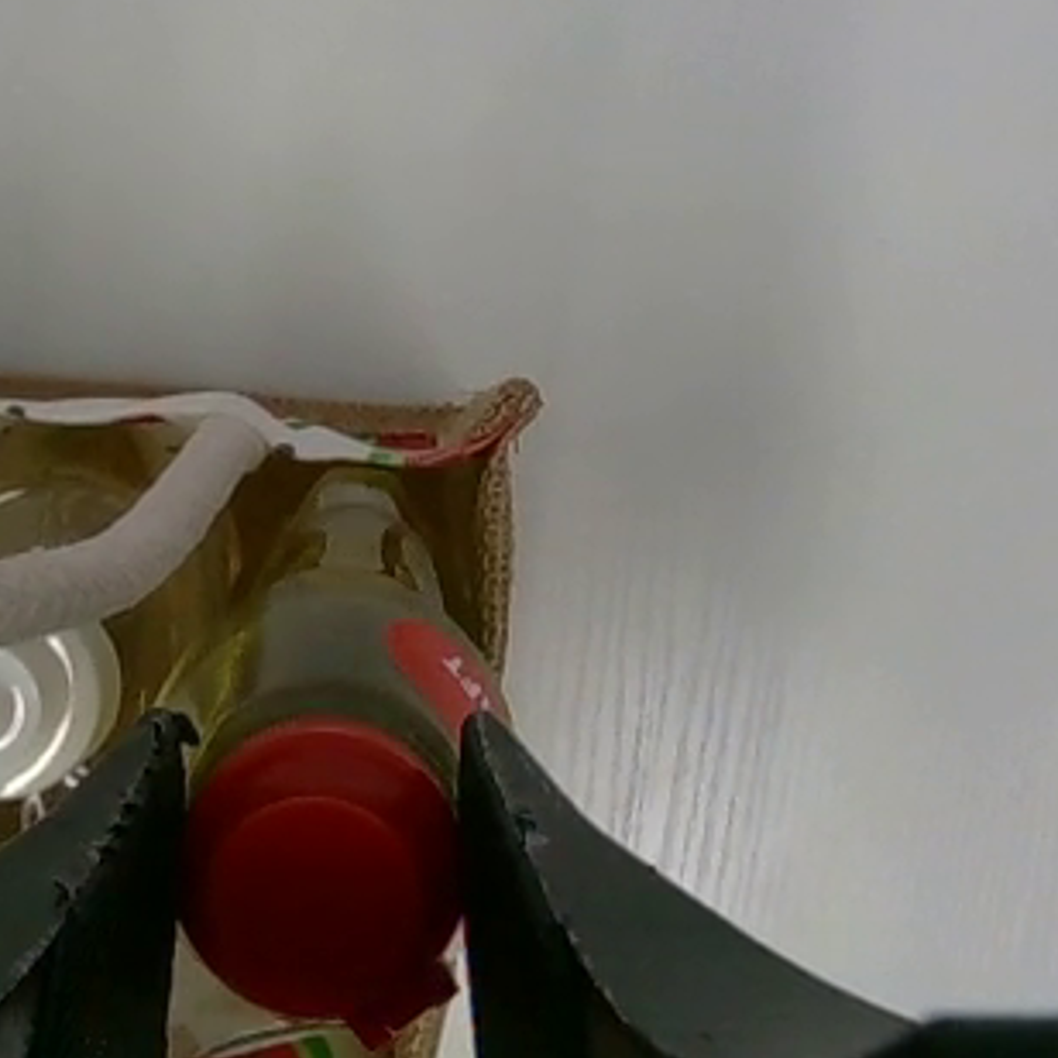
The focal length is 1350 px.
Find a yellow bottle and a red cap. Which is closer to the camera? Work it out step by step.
Yellow bottle: at (5, 726), depth ≈ 18.5 cm
Red cap: at (321, 912), depth ≈ 12.3 cm
Comparison: 12.3 < 18.5
Closer: red cap
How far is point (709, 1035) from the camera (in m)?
0.066
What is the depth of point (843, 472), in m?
0.375
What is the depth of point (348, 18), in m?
0.374
